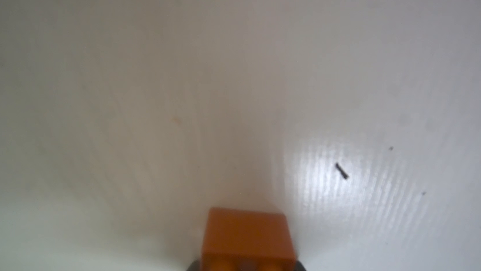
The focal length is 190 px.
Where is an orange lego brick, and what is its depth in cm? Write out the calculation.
Pixel: (248, 255)
Edges: (201, 261), (293, 270)
Span in the image = √((293 - 201)² + (270 - 261)²) = 92 px
Physical span ≈ 3.2 cm
Depth = focal length · physical span / span in the image = 190 · 3.2 / 92 = 6.6 cm
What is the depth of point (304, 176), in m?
0.067
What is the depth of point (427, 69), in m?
0.051
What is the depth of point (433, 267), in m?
0.093
